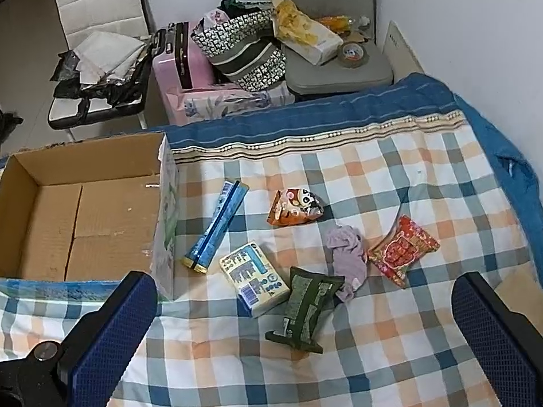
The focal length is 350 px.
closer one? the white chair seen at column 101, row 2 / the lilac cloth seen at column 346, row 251 Going with the lilac cloth.
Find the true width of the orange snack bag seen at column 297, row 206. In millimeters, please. I'd estimate 56 millimeters.
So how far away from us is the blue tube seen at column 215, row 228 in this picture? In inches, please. I'd estimate 20.9 inches.
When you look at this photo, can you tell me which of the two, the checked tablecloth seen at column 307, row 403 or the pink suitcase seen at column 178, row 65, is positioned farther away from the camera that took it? The farther one is the pink suitcase.
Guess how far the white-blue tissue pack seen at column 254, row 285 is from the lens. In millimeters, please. Approximately 456 millimeters.
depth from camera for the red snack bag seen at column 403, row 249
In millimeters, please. It's 528 millimeters away.
